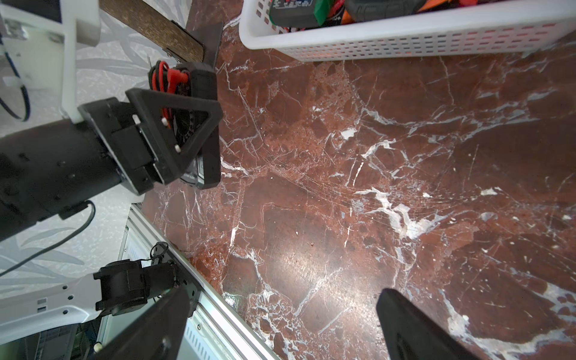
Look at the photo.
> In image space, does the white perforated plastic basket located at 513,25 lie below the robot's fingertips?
No.
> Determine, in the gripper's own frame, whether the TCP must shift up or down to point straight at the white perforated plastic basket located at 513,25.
Shift up.
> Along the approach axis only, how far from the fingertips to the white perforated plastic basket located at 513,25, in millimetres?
About 98 millimetres along the axis.
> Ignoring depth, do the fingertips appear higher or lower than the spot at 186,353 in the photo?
The fingertips are higher in the photo.
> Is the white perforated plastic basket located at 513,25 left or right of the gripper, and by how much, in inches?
5.9 inches to the right, more or less.
